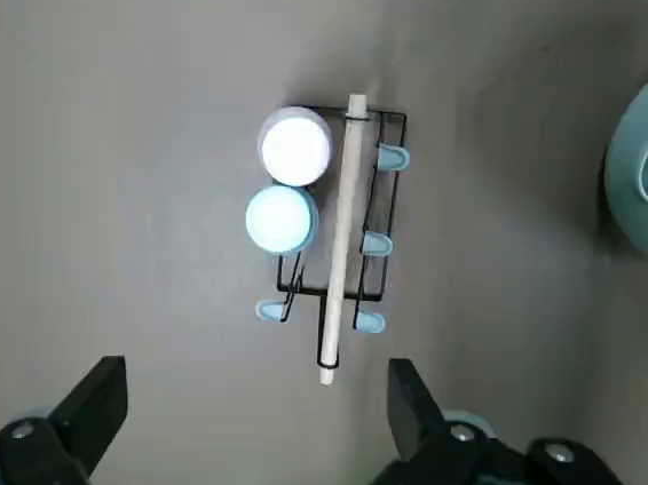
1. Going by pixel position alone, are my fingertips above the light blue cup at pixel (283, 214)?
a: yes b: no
b: no
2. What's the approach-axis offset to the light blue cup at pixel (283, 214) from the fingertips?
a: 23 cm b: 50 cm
a: 23 cm
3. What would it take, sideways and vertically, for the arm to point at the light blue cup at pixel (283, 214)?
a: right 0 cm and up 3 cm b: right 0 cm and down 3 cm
a: right 0 cm and up 3 cm
